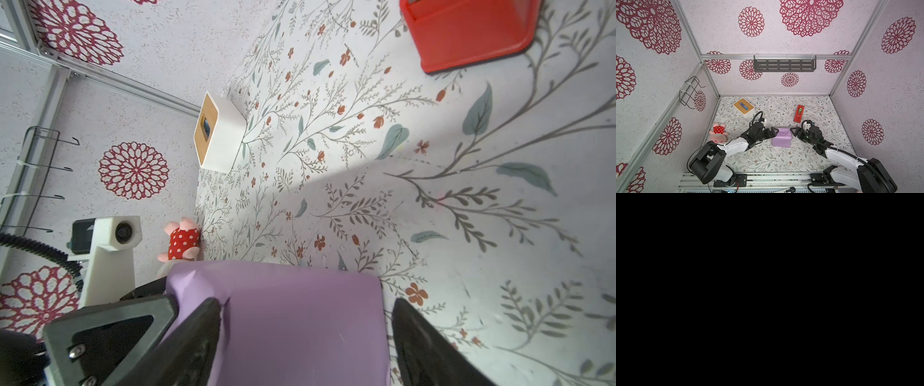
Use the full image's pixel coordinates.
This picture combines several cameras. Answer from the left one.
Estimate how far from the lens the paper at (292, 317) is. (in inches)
The depth is 4.8 inches.

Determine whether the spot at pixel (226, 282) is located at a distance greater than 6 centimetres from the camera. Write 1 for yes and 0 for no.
1

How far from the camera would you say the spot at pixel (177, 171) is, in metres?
Approximately 0.744 metres.

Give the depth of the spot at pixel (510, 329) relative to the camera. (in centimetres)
I'd say 11.8 centimetres.

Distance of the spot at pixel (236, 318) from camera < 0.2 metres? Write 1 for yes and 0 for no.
1

